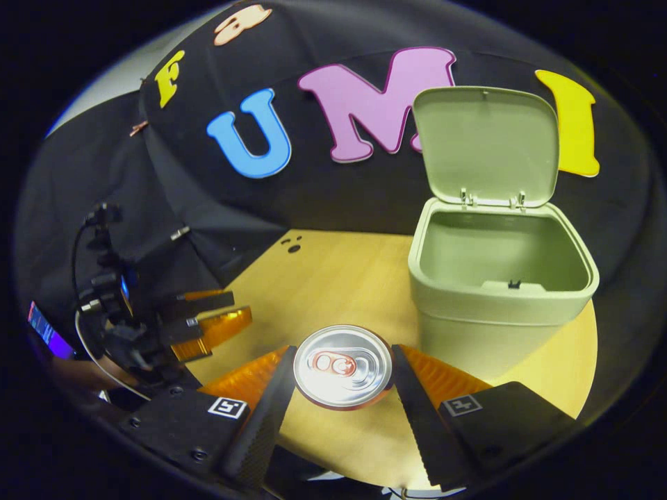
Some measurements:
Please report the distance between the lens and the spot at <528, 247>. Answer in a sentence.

From the look of it, the spot at <528, 247> is 264 mm from the camera.

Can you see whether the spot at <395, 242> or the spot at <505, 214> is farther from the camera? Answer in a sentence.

Of the spot at <395, 242> and the spot at <505, 214>, the camera is farther from the spot at <395, 242>.

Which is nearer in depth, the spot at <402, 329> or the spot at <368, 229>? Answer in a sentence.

From the camera's viewpoint, the closer of the spot at <402, 329> and the spot at <368, 229> is the spot at <402, 329>.

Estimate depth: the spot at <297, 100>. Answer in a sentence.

From the look of it, the spot at <297, 100> is 413 mm from the camera.

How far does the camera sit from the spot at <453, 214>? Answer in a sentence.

The range from the camera to the spot at <453, 214> is 293 mm.

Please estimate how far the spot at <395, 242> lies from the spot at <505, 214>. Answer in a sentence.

In the real scene, the spot at <395, 242> and the spot at <505, 214> are separated by 461 mm, point to point.

